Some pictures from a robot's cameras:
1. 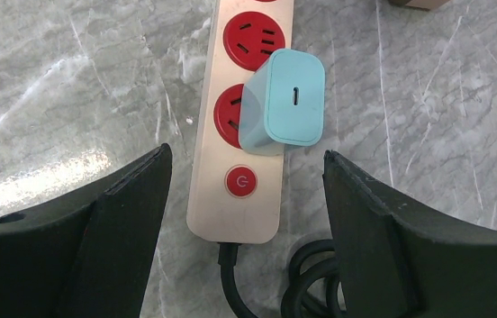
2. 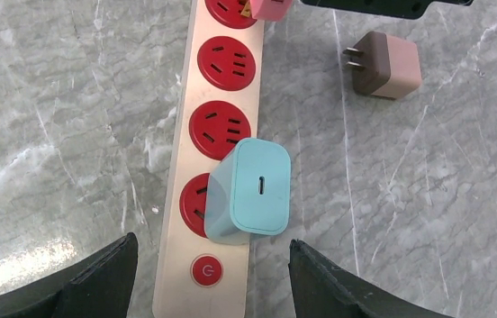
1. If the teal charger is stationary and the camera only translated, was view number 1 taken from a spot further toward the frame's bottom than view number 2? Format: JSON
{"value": "yes"}
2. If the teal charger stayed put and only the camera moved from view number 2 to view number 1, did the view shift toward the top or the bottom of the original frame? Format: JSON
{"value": "the bottom"}
